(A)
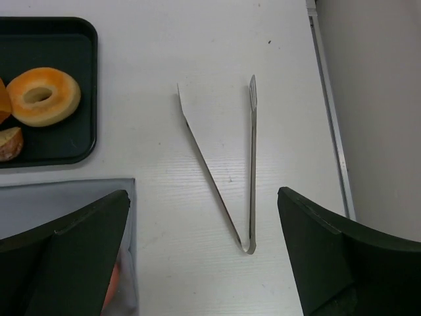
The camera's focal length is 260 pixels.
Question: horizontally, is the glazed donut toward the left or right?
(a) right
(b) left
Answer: (b) left

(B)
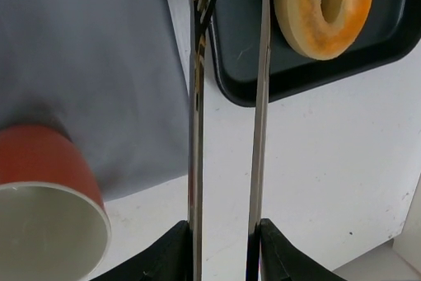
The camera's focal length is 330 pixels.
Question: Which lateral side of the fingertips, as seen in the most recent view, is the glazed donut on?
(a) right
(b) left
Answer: (a) right

